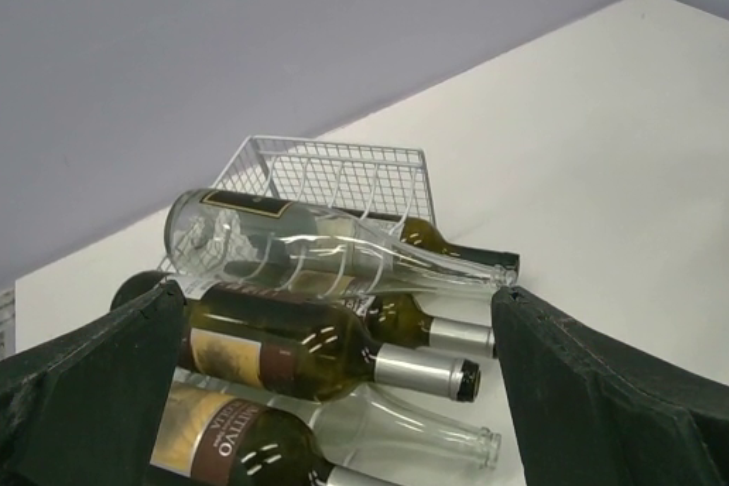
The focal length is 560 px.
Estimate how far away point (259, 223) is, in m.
0.461
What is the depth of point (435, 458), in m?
0.479
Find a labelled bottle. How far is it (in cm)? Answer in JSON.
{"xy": [368, 421], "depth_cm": 48.0}
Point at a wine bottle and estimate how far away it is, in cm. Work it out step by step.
Location: (216, 228)
Edges: (166, 224), (509, 284)
Size in pixels = sqrt((509 - 166)^2 + (284 - 224)^2) = 348 px
Actual size ≈ 29.7 cm
Depth = focal length * actual size / size in pixels = 560 * 29.7 / 348 = 47.8 cm
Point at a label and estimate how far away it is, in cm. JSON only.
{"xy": [257, 205], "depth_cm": 47.2}
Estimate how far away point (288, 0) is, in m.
0.706
